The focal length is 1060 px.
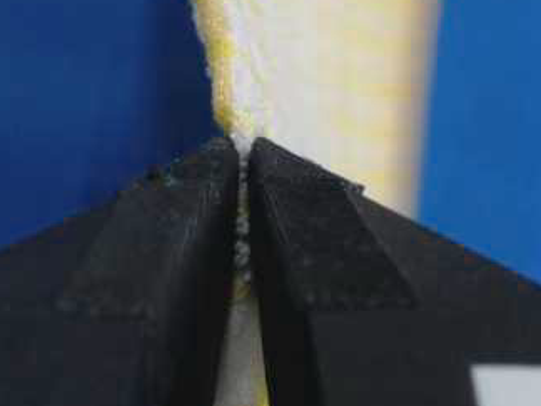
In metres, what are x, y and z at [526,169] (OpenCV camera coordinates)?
(0.075, -0.010, 0.313)

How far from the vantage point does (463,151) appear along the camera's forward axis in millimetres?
310

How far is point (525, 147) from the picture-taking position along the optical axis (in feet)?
1.032

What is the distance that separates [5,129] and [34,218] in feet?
0.085

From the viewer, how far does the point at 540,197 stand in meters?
0.312

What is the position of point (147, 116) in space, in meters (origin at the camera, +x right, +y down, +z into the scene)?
(-0.034, -0.024, 0.292)

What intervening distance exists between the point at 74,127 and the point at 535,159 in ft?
0.440

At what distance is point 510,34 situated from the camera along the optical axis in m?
0.322

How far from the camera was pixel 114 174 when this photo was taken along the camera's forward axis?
0.286 metres

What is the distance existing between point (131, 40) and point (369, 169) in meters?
0.076

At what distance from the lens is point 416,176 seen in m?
0.305

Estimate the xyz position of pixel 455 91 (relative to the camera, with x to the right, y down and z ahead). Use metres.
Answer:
(0.054, -0.033, 0.314)

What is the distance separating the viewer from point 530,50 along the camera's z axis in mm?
322

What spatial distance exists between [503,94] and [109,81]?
0.382ft

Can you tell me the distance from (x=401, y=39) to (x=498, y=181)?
0.050 meters

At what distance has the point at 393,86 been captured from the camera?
1.006 ft

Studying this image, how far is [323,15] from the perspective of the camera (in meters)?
0.302
